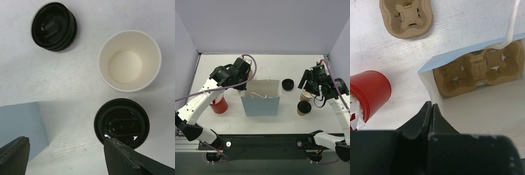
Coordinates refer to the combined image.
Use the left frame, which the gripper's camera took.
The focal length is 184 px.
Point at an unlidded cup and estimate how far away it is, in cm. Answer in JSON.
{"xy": [129, 60], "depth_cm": 34.2}
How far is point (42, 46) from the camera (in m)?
0.369
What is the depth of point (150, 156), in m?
0.382
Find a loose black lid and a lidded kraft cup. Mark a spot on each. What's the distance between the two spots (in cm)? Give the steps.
Loose black lid: at (53, 26), depth ≈ 36.9 cm
Lidded kraft cup: at (121, 123), depth ≈ 28.9 cm
Difference across the image ≈ 22.0 cm
Depth difference = 36.9 - 28.9 = 8.0 cm
Straight-line distance = sqrt(difference across the image^2 + depth difference^2) = sqrt(22.0^2 + 8.0^2) = 23.4 cm
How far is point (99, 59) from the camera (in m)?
0.273
